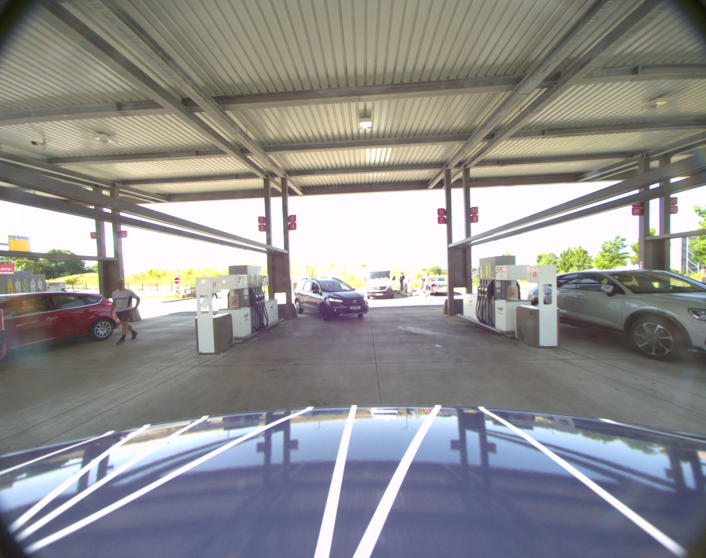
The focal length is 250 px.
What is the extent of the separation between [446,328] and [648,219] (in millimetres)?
8599

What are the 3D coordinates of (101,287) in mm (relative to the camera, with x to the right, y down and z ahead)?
(-10229, 237, 10029)

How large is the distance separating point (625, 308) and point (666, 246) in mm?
7846

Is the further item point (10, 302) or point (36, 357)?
point (36, 357)

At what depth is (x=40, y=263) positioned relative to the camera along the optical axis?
8.26 m

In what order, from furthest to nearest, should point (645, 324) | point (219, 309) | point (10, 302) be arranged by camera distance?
point (219, 309), point (10, 302), point (645, 324)

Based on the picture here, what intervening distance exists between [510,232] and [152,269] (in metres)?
67.6

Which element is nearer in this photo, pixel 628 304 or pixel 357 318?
pixel 628 304

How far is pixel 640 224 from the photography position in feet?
29.8

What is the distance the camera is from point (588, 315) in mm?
5259

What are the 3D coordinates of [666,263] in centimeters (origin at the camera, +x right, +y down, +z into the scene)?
(1129, -67, 895)

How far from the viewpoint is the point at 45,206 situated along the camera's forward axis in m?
2.39

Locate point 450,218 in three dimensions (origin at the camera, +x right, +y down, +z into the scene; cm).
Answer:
(358, -234, 924)

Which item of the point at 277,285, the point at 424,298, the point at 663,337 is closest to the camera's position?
the point at 663,337

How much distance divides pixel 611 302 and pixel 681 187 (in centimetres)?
346

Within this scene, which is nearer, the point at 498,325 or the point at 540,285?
the point at 540,285

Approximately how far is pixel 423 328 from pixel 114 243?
40.6ft

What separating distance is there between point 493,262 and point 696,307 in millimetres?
3178

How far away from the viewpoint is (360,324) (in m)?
9.10

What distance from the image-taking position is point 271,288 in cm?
967

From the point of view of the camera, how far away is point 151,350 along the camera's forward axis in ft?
21.3

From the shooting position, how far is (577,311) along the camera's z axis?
218 inches

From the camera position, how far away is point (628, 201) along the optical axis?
9.47ft
